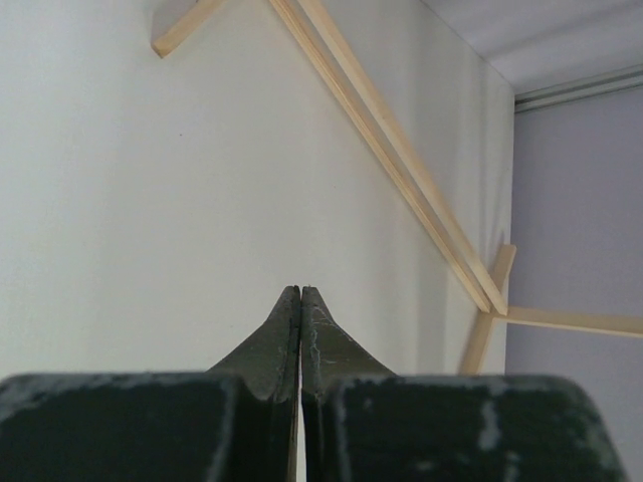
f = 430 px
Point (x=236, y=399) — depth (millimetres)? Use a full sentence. Relative to the camera, point (x=236, y=399) sits at a depth of 36 millimetres.
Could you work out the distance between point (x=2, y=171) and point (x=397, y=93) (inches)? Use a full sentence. The Euclidean distance from point (x=2, y=171) to point (x=397, y=93) measures 17 inches.
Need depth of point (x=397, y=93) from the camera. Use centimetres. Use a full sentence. Point (x=397, y=93) sits 55 centimetres from the camera.
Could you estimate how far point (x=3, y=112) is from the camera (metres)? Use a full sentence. Point (x=3, y=112) lies at roughly 0.26 metres from the camera.
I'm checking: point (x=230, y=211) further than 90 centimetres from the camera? nope
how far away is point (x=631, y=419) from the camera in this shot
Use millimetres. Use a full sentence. The z-distance from the camera to point (x=631, y=419) is 689 millimetres.
